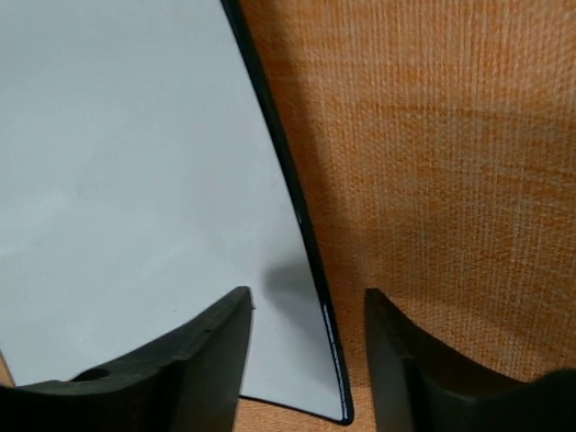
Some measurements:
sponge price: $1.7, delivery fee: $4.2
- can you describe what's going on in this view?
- a glossy white, flat object with a dark rim lies on an orange woven surface. two black gripper fingers reach in from the bottom, one on either side of the object's edge. nothing is being held yet.
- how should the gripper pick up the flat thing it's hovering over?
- grip it gently by the edge
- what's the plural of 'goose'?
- geese
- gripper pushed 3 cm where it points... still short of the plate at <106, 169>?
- Yes
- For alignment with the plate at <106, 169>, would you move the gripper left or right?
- Left
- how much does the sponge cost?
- $1.7
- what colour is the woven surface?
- orange
